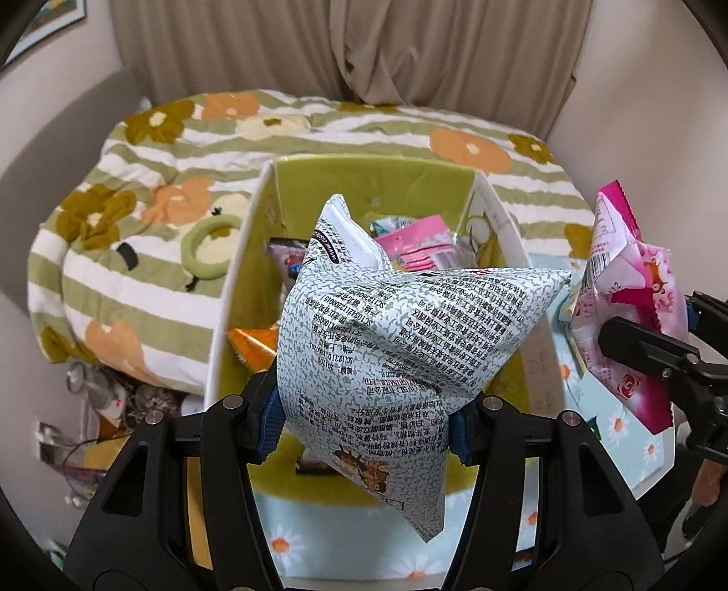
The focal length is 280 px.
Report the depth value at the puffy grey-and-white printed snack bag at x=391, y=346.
about 6.3 centimeters
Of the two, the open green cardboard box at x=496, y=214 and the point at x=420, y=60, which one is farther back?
the point at x=420, y=60
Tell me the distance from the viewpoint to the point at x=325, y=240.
about 9.5 centimeters
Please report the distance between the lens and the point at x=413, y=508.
about 7.7 centimeters
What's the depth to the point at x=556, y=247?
about 66.3 centimeters
